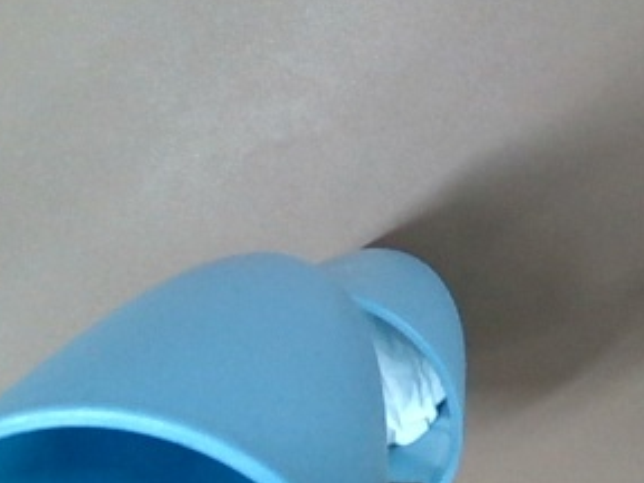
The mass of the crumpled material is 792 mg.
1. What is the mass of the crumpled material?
792 mg
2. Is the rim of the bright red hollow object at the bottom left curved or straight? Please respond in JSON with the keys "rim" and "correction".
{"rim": "curved", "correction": "The hollow object at the bottom left is blue, not bright red."}
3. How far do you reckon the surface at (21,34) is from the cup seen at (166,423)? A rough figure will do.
roughly 11 inches
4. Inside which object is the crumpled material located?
The right-hand blue hollow object
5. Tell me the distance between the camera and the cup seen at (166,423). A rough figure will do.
Looks like 5 inches.
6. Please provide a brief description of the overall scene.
Two blue, rounded, hollow shapes resembling cups appear in the lower part of the view against a plain greyish-brown surface. The one farther to the right holds some crumpled white material. A soft dark shadow extends across the surface on the right.
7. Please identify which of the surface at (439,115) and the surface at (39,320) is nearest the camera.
Should be the surface at (439,115).
